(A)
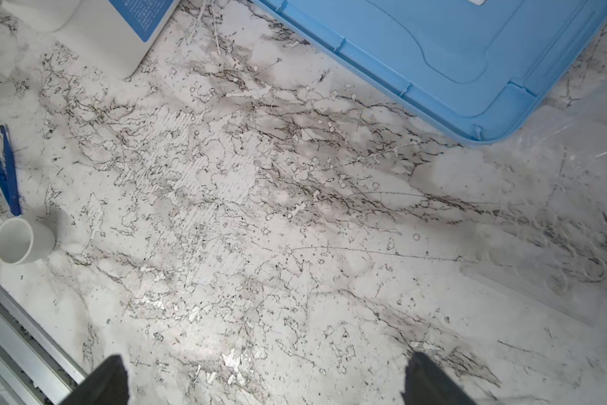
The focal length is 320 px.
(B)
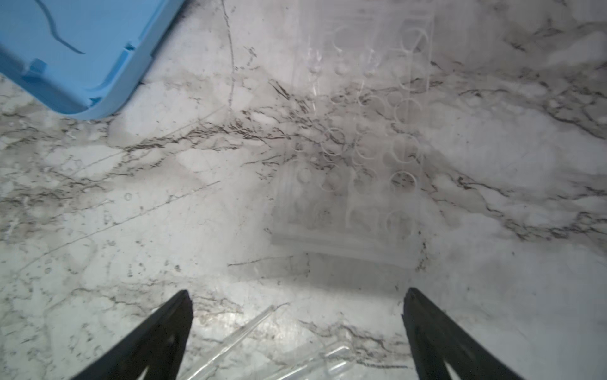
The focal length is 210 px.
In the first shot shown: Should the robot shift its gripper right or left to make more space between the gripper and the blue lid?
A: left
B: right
A
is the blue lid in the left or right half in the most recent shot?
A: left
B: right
A
